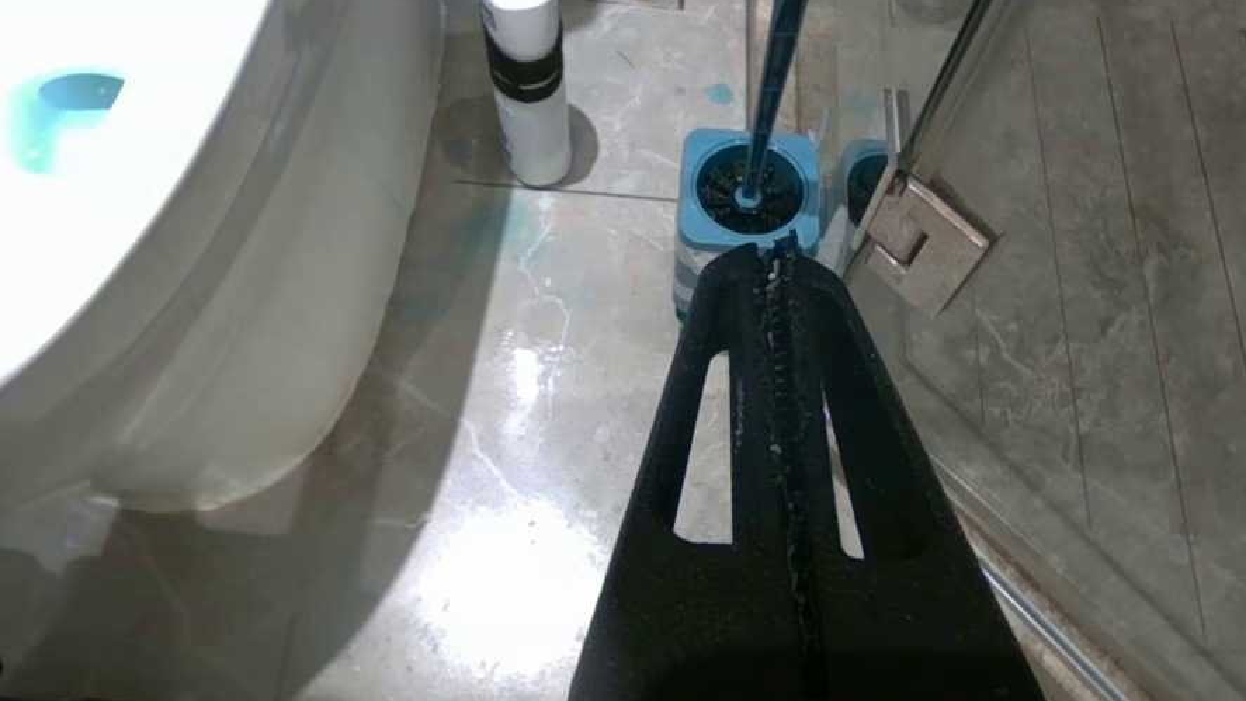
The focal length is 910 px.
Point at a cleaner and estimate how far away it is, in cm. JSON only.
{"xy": [523, 47], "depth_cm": 68.1}
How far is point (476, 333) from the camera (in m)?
0.78
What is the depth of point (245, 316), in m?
0.51
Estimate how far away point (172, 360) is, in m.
0.44
